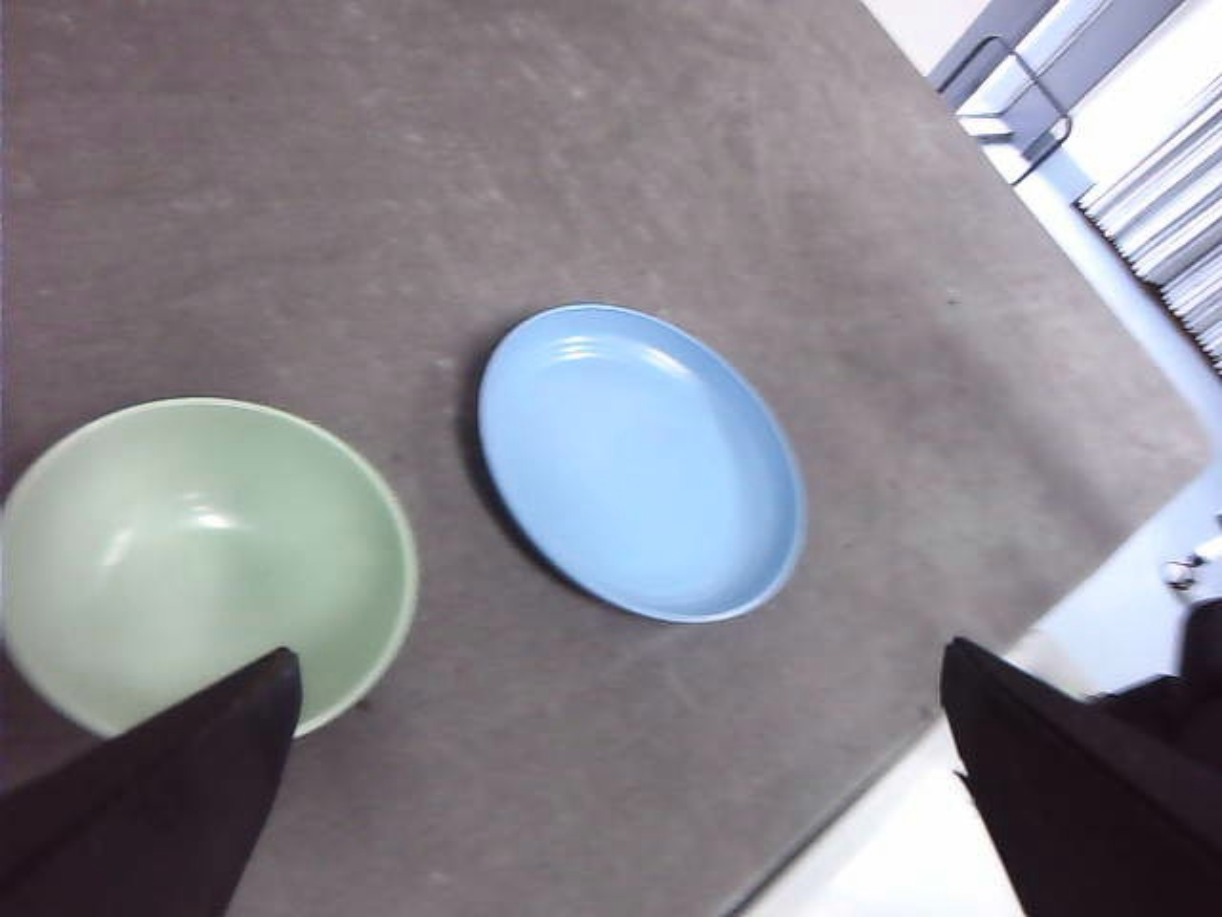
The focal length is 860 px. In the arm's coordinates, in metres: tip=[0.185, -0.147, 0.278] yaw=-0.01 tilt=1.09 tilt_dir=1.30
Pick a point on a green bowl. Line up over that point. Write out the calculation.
Green bowl: pixel (193, 535)
Where the gripper would land: below the picture
Error right in the picture: about -0.082 m
Error up in the picture: about 0.149 m
Picture right, in the arm's axes = (cos(yaw), sin(yaw)) = (cos(-0.01), sin(-0.01)) = (1.000, -0.010)
Picture up, in the arm's axes = (-sin(yaw), cos(yaw)) = (0.010, 1.000)
Move = error right * picture right + error up * picture up = -0.082 * (1.000, -0.010) + 0.149 * (0.010, 1.000) = (-0.081, 0.150) m
Target = tip + move = (0.185, -0.147) + (-0.081, 0.150) = (0.104, 0.003) m
Distance to move = sqrt((-0.081)^2 + 0.150^2) = 0.170 m
Already lined up (within 0.02 m)? 0.170 >= 0.02, so no
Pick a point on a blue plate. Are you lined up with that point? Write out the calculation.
Blue plate: pixel (646, 469)
Where the gripper would land: below the picture
Error right in the picture: about 0.129 m
Error up in the picture: about 0.251 m
Picture right, in the arm's axes = (cos(yaw), sin(yaw)) = (cos(-0.01), sin(-0.01)) = (1.000, -0.010)
Picture up, in the arm's axes = (-sin(yaw), cos(yaw)) = (0.010, 1.000)
Move = error right * picture right + error up * picture up = 0.129 * (1.000, -0.010) + 0.251 * (0.010, 1.000) = (0.132, 0.250) m
Target = tip + move = (0.185, -0.147) + (0.132, 0.250) = (0.317, 0.103) m
Distance to move = sqrt(0.132^2 + 0.250^2) = 0.283 m
Lined up (within 0.02 m)? 0.283 >= 0.02, so no
